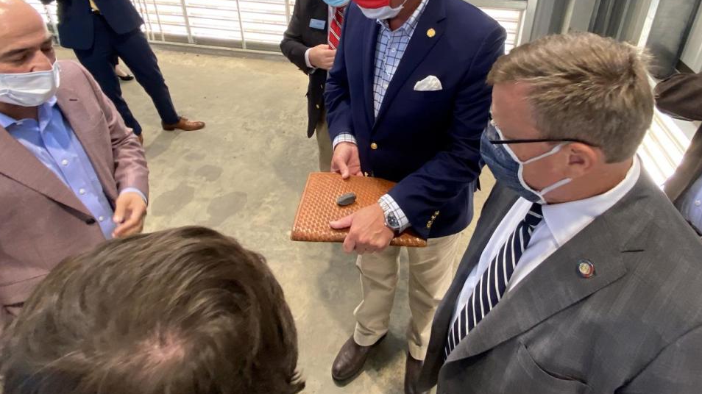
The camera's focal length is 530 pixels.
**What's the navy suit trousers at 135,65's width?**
0.4m

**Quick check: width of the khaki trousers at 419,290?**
0.3m

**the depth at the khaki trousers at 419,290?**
1.9m

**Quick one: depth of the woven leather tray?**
1.6m

